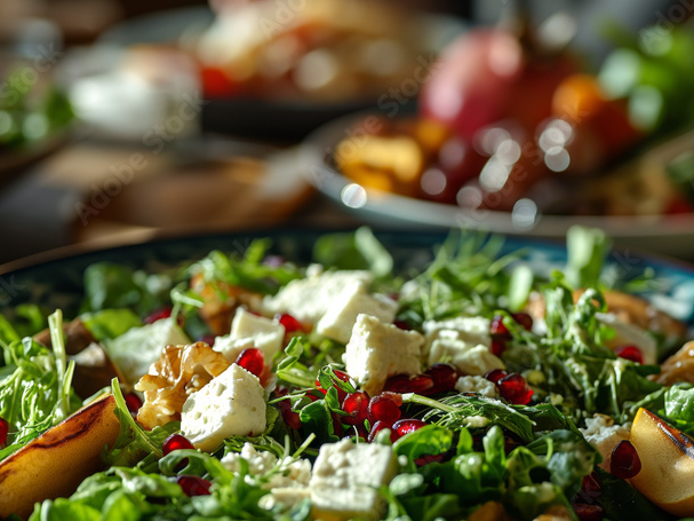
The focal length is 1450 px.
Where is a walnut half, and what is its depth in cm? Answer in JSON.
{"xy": [176, 380], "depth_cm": 45.3}
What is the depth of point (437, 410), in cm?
43.3
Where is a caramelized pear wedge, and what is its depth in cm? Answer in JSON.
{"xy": [49, 462], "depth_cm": 41.3}
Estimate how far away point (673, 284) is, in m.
0.55
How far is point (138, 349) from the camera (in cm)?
48.5
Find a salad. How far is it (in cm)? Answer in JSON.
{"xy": [350, 418], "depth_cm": 43.4}
